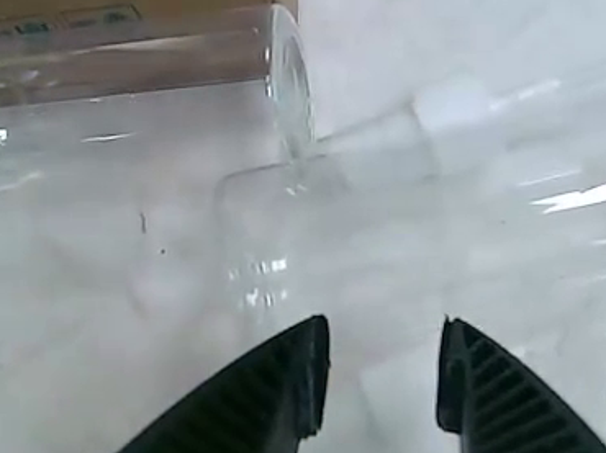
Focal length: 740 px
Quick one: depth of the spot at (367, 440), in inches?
6.7 inches
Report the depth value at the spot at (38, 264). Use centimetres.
21.1 centimetres
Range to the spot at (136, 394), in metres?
0.186 metres
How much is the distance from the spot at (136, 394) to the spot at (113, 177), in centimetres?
6.7 centimetres
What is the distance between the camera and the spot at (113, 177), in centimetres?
22.1 centimetres
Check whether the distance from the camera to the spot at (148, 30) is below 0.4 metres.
Yes
